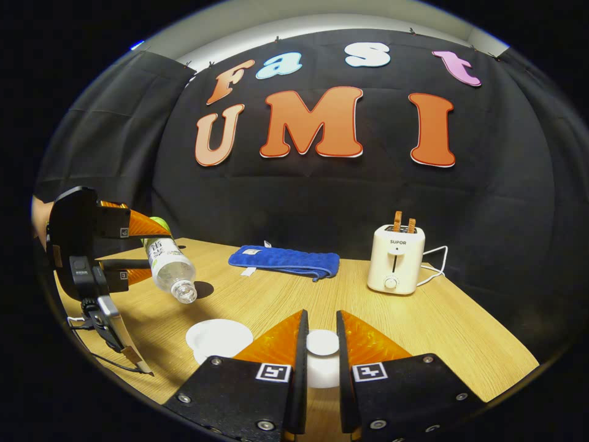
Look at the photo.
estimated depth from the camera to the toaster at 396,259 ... 35 cm.
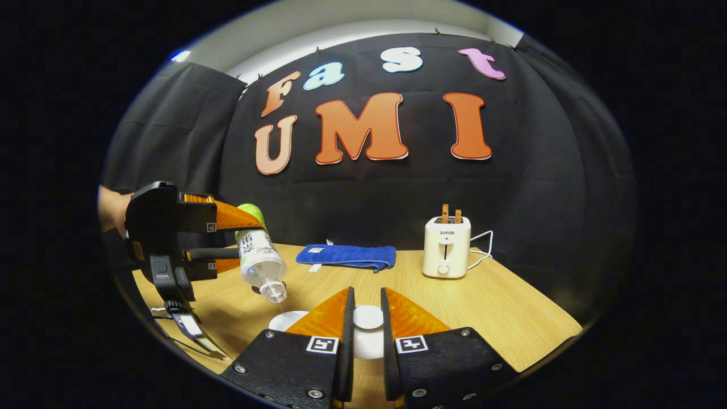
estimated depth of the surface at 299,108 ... 68 cm.
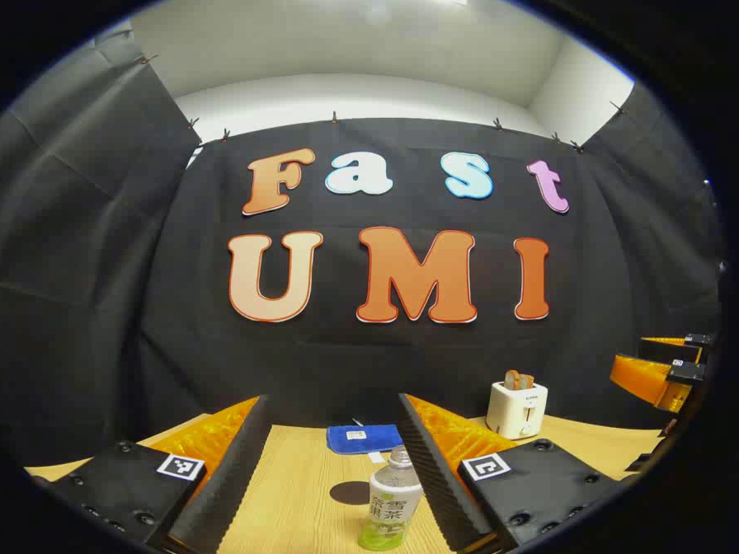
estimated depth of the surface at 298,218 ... 82 cm.
